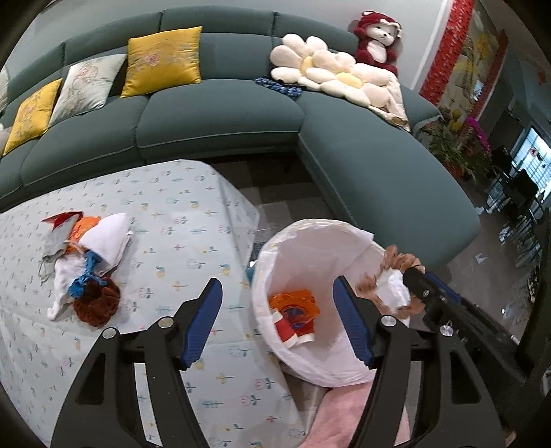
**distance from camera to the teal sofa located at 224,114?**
about 727 mm

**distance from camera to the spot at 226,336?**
about 234 mm

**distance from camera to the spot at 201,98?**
about 743 mm

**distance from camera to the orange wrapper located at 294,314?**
about 428 mm

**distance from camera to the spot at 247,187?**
about 1034 mm

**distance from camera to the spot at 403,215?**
about 533 mm

